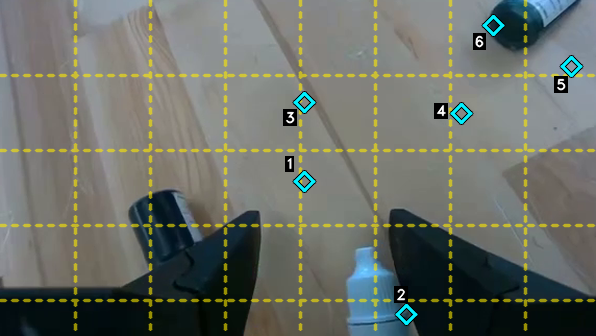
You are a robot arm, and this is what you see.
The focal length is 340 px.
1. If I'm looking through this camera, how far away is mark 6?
4.9 inches.
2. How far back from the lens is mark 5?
4.8 inches.
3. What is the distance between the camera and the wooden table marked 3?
5.2 inches.
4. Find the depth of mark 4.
4.8 inches.
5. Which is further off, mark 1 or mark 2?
Mark 1.
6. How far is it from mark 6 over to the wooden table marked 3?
3.0 inches.
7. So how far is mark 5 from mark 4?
1.7 inches.
